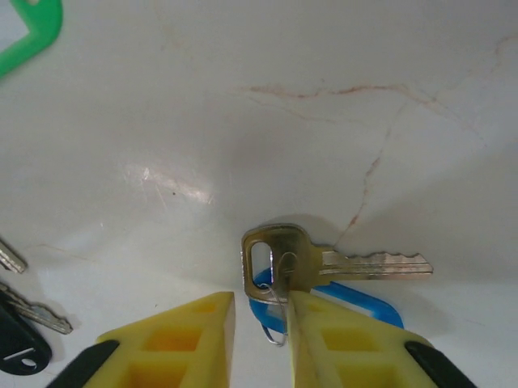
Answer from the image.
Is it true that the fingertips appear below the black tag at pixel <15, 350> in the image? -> no
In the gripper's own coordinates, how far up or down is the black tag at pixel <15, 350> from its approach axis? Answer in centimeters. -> down: 3.9
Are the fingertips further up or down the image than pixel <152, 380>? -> up
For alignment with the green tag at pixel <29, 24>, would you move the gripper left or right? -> left
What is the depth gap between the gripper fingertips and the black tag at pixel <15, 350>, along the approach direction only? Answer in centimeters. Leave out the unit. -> 1.4
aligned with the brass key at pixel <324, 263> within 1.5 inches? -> yes
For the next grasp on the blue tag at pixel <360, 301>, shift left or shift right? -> right
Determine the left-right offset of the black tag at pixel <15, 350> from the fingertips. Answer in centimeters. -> left: 9.7
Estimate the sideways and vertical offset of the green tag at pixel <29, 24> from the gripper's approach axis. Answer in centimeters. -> left: 5.9, then up: 7.5
